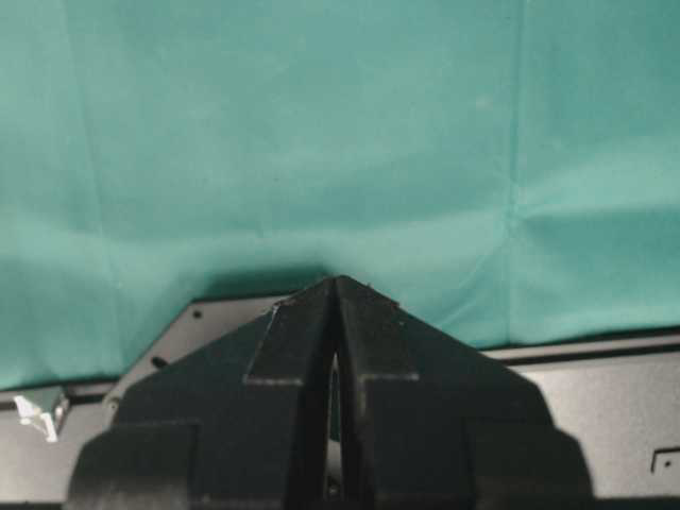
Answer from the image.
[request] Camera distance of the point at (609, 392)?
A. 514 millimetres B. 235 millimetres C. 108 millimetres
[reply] A. 514 millimetres
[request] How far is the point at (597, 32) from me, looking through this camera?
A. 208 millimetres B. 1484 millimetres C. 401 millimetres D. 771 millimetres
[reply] C. 401 millimetres
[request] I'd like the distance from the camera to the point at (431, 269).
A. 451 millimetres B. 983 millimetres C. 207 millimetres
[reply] A. 451 millimetres
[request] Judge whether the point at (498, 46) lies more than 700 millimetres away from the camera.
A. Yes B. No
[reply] B. No
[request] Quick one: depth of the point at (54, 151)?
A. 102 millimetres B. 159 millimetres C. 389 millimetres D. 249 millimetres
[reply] C. 389 millimetres
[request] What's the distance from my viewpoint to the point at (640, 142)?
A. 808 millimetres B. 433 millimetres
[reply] B. 433 millimetres
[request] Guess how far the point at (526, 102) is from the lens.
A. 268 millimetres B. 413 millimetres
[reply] B. 413 millimetres
